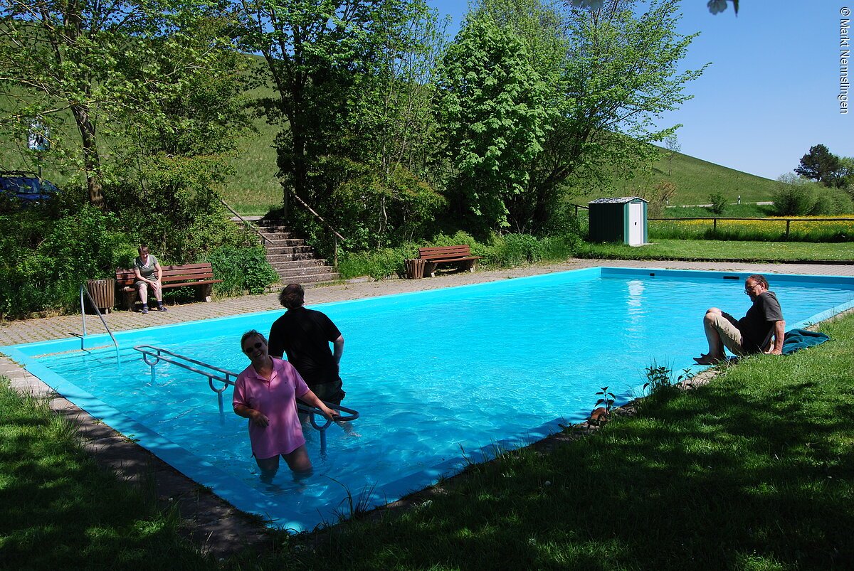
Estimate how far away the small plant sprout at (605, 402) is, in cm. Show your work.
Edge pixels: (605, 386), (605, 416)
Physical size ≈ 27.2 cm
Apparent size = 416 - 386 = 30 px
Focal length ≈ 590 px
Depth = focal length * physical size / apparent size = 590 * 27.2 / 30 = 534.9 cm
